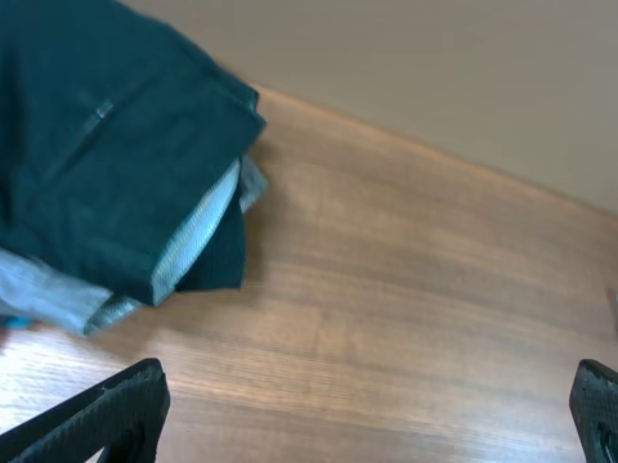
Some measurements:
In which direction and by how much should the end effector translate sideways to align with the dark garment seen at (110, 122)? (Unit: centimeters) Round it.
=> left by 20
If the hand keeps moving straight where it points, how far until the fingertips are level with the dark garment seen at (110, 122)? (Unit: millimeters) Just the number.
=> 244
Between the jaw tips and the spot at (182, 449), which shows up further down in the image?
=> the spot at (182, 449)
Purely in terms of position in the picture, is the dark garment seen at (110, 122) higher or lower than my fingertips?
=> higher
